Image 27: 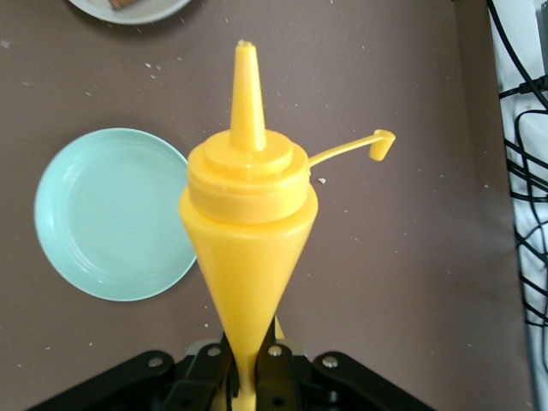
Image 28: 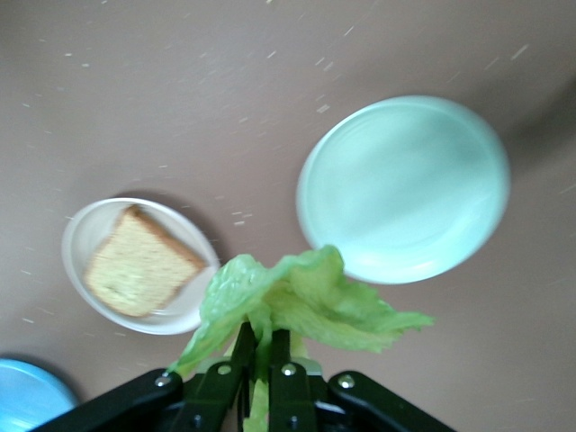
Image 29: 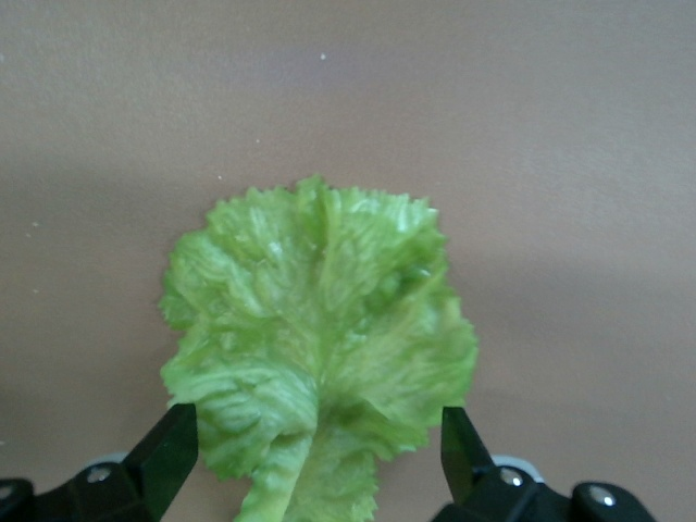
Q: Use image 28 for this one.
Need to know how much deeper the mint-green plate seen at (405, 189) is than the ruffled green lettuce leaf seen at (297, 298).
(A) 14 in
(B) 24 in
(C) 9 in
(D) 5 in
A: C
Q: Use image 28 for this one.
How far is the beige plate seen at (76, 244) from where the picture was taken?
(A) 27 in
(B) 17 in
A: B
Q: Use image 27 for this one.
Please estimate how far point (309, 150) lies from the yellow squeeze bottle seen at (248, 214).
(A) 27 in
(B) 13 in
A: B
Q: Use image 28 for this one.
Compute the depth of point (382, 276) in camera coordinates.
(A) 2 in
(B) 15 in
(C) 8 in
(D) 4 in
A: B
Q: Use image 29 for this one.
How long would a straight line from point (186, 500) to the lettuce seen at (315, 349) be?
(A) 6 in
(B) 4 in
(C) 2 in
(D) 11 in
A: B
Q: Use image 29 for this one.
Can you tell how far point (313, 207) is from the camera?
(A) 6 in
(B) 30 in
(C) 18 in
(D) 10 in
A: A
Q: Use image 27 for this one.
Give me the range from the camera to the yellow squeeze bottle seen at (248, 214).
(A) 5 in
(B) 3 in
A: B
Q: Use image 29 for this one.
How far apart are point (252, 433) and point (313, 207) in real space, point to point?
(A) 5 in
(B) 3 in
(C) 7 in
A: B
